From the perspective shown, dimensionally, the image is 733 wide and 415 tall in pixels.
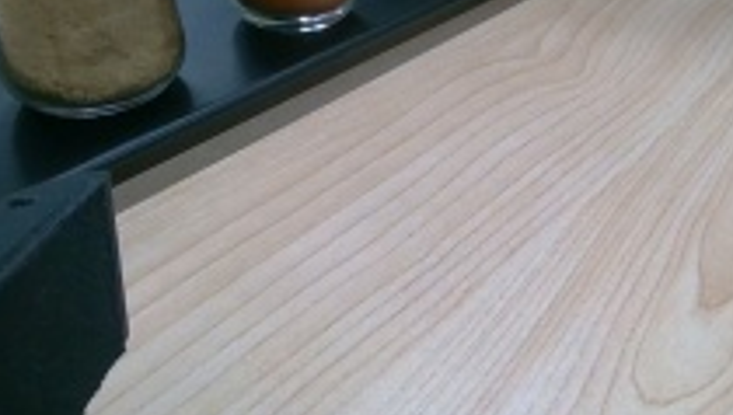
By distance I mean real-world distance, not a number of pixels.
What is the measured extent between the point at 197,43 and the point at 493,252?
17.2 centimetres

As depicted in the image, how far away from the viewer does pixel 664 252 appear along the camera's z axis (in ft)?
0.806

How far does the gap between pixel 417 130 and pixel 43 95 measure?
0.139 m

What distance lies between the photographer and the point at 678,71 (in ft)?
1.121

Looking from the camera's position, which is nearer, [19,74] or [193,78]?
[19,74]

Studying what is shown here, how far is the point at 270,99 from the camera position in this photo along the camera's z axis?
30.7 centimetres

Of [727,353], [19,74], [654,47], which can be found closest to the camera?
[727,353]

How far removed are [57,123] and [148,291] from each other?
0.315ft

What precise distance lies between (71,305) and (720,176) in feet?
0.839

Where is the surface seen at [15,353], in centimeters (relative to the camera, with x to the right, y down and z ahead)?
(-3.3, 1.4, 7.4)

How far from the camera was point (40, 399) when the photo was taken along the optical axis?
0.262ft

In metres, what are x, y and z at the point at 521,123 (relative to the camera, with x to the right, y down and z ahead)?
(0.063, -0.034, 0.304)

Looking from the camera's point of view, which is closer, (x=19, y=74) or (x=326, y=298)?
(x=326, y=298)

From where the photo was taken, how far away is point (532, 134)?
0.298 meters

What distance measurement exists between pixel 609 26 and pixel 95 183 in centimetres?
33.7

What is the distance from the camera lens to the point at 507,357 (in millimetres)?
211

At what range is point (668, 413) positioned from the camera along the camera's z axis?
0.198m

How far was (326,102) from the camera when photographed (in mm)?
315

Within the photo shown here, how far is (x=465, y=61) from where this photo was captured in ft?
1.135

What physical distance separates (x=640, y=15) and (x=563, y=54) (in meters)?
0.067

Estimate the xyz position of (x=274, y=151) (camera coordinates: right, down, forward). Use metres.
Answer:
(-0.035, -0.021, 0.287)

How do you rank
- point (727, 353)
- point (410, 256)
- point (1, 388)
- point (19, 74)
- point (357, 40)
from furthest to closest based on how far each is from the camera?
point (357, 40) → point (19, 74) → point (410, 256) → point (727, 353) → point (1, 388)

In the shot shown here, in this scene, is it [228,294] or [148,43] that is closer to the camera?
[228,294]
